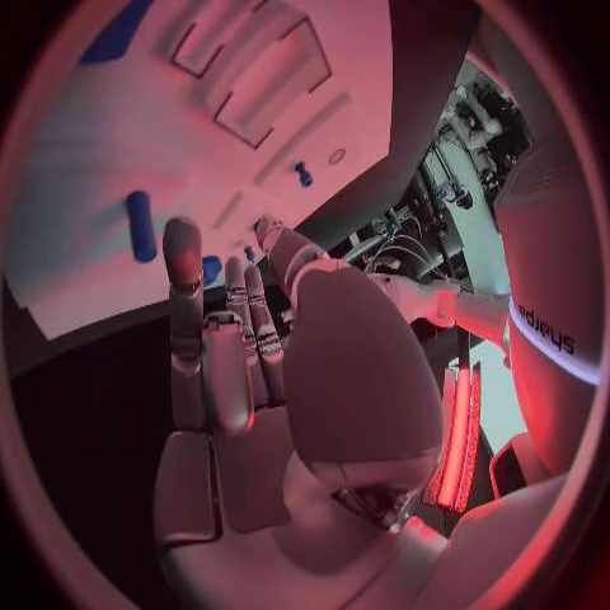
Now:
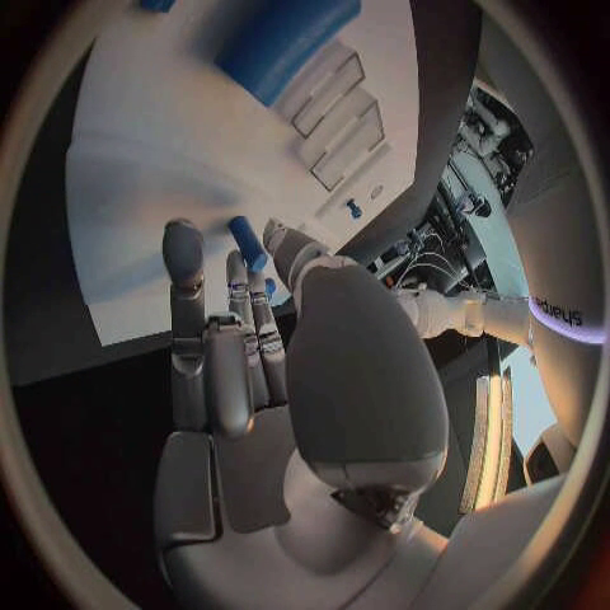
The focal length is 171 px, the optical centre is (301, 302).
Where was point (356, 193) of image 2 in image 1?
[305, 155]
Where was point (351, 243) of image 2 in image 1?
[312, 217]
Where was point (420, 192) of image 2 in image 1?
[397, 170]
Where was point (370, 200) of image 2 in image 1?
[328, 165]
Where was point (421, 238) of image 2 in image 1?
[398, 220]
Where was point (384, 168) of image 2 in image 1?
[345, 128]
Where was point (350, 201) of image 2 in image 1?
[298, 165]
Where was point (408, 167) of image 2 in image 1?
[380, 134]
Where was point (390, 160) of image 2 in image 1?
[354, 119]
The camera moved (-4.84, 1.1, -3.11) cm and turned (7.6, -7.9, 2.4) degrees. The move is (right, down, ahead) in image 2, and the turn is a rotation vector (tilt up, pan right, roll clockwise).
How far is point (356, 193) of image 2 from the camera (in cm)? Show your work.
Same point in image 1: (305, 155)
Lens distortion: too large to triangulate
Depth by eye ≈ 19.6 cm
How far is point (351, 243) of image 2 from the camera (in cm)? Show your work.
Same point in image 1: (312, 217)
Lens distortion: too large to triangulate
Depth by eye ≈ 35.8 cm
